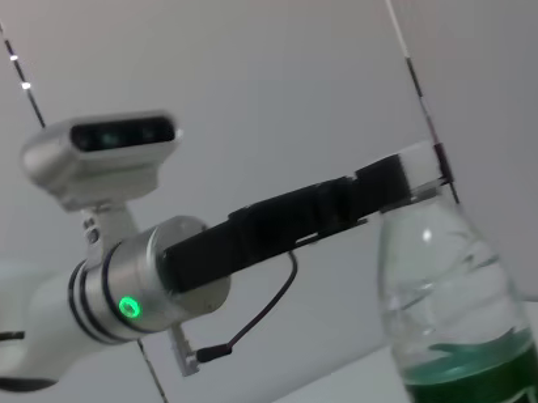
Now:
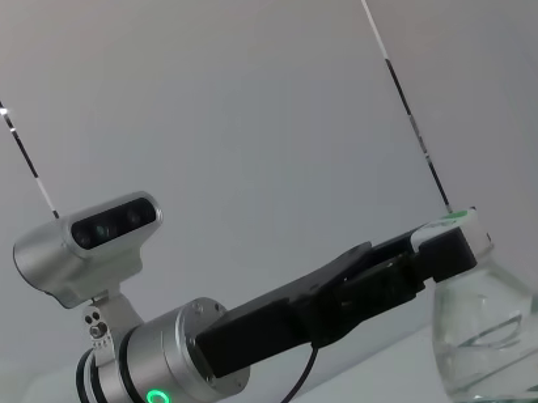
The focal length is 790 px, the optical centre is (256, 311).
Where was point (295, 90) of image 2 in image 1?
[314, 85]
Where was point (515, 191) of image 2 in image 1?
[525, 195]
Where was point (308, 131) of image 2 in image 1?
[325, 126]
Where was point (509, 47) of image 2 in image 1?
[528, 53]
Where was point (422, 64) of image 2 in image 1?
[440, 65]
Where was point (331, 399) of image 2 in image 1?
[334, 390]
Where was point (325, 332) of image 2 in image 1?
moved
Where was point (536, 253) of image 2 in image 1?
out of view
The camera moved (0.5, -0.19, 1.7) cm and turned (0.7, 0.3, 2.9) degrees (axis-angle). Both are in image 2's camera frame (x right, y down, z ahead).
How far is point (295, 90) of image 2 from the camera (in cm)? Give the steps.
In image 1: (314, 85)
Lens distortion: small
Without the rotation = (314, 85) rotated by (-0.7, -0.3, -2.9) degrees = (298, 93)
Shift in x = 298 − 295 = 3 px, too small to triangulate
Depth ≈ 86.1 cm
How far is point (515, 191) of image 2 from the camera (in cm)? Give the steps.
In image 1: (525, 195)
Lens distortion: small
Without the rotation = (525, 195) rotated by (-0.7, -0.3, -2.9) degrees = (514, 192)
Shift in x = 514 − 515 = -1 px, too small to triangulate
Depth ≈ 78.9 cm
